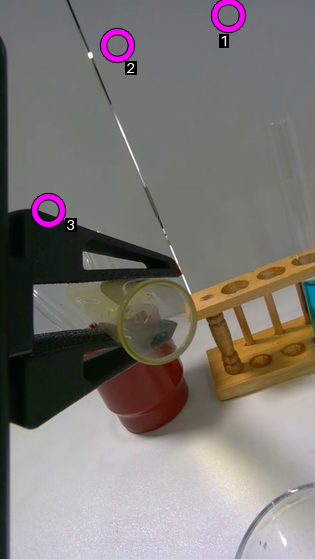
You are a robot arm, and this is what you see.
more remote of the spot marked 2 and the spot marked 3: the spot marked 3
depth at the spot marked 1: 33.4 centimetres
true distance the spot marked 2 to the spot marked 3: 23.1 centimetres
